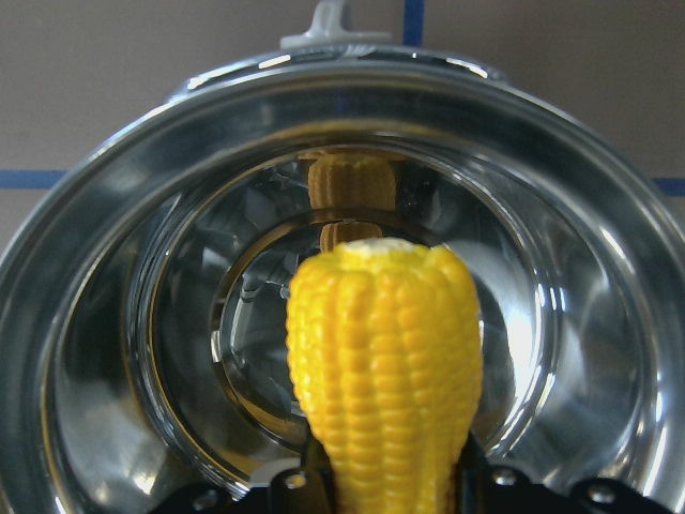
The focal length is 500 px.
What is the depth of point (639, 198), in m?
0.144
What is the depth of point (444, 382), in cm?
11.6
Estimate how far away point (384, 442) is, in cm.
11.7
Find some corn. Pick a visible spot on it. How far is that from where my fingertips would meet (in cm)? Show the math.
Where the fingertips would meet: pixel (383, 436), depth ≈ 16.0 cm
Corn: pixel (383, 339), depth ≈ 11.2 cm
Forward = object depth - fingertip depth = 11.2 - 16.0 = -4.8 cm
Right of the fingertips ≈ -0.4 cm
Down from the fingertips ≈ -3.9 cm
Straight-line distance = sqrt(forward^2 + right^2 + down^2) = sqrt((-4.8)^2 + (-0.4)^2 + (-3.9)^2) = 6.2 cm
